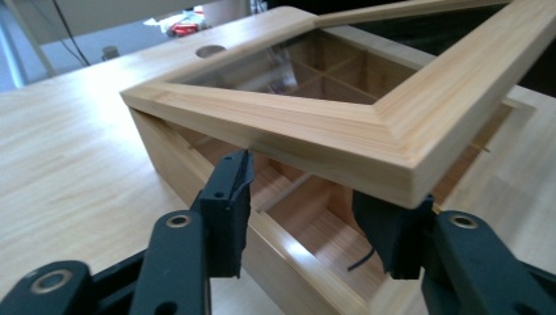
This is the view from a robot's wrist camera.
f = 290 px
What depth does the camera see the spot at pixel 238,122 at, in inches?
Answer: 4.1 in
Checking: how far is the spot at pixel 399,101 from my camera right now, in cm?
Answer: 8.6 cm
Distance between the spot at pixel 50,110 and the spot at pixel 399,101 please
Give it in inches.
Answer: 16.3 in
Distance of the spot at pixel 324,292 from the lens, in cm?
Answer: 12.4 cm
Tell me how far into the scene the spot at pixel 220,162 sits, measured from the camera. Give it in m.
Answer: 0.091 m
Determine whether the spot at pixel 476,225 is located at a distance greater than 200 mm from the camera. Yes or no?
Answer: No
